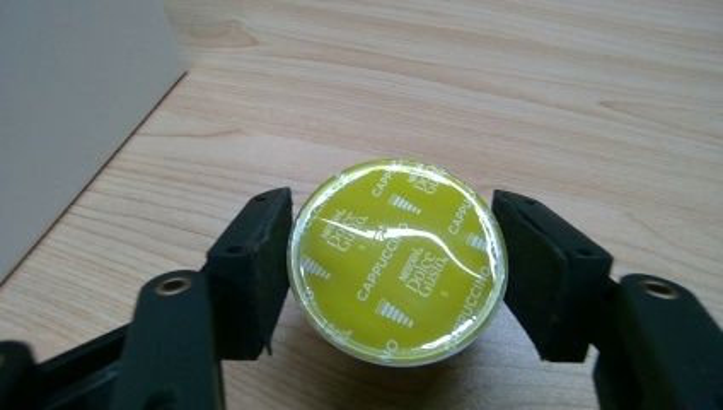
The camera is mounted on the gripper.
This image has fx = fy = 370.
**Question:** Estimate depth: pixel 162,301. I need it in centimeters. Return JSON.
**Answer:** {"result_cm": 6.2}

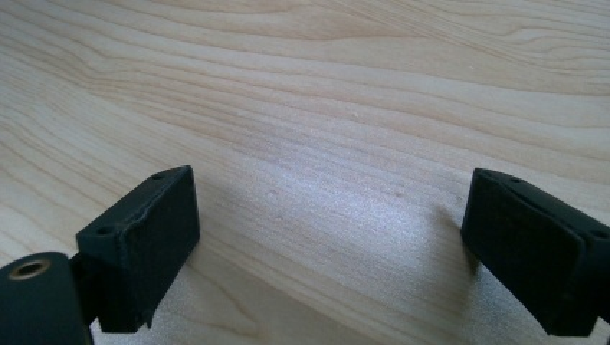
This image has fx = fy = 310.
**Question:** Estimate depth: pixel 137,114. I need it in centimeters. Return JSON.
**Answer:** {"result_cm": 12.3}

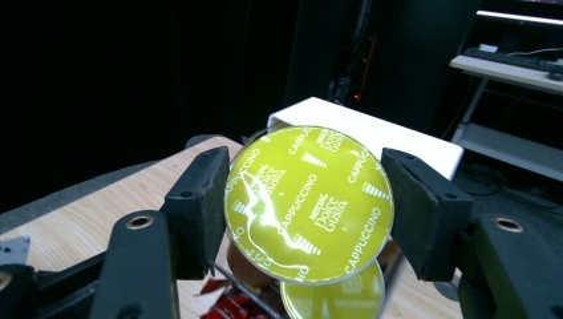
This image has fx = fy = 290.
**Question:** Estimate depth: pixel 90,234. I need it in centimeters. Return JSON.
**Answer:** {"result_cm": 42.2}

